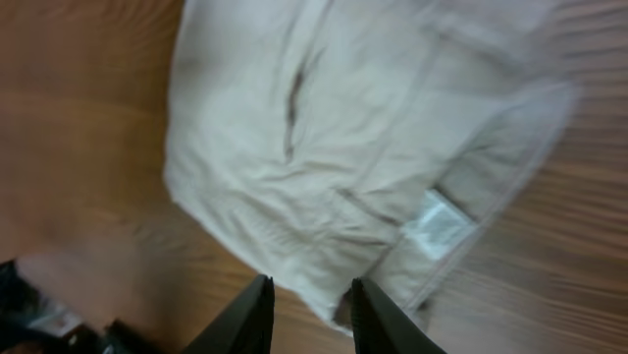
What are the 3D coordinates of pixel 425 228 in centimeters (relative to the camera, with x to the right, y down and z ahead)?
(8.8, 4.1, 24.5)

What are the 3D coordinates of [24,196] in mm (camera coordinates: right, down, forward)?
(-573, 41, 630)

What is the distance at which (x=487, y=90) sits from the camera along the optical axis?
20.8 cm

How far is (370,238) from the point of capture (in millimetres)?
270

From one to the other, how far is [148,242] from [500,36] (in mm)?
457

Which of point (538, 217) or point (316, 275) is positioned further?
point (316, 275)

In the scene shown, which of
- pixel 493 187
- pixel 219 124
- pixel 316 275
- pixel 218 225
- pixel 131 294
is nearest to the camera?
pixel 493 187

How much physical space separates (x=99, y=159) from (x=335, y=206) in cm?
37.9

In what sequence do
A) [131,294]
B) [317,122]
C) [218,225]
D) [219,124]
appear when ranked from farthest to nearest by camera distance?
[131,294], [218,225], [219,124], [317,122]

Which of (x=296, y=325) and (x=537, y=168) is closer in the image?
(x=537, y=168)

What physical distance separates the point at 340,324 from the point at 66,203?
517mm

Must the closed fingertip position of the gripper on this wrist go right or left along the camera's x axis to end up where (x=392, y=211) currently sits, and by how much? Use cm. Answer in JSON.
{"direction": "right", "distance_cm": 6.6}

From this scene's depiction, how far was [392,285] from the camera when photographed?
0.265 meters

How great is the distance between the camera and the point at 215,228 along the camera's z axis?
1.197ft

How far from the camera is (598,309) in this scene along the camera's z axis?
20.2 cm

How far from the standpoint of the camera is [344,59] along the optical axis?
9.89 inches

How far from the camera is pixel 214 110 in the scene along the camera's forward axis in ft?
1.078

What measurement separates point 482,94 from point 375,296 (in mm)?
184

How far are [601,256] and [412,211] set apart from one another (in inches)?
4.54

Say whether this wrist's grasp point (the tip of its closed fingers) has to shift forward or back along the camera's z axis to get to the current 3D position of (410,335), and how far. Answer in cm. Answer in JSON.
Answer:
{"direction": "back", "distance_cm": 3.6}

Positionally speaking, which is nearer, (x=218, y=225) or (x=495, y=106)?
(x=495, y=106)

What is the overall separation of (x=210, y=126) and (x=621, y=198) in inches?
13.07

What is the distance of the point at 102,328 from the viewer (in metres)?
0.571

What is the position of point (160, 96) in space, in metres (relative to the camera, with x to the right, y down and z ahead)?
(-0.174, -0.091, 0.367)

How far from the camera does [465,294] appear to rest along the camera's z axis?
24.1cm

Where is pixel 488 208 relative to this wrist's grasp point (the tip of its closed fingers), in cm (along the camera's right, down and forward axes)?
(12.4, -1.2, 12.7)

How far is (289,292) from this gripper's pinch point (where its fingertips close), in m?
0.250
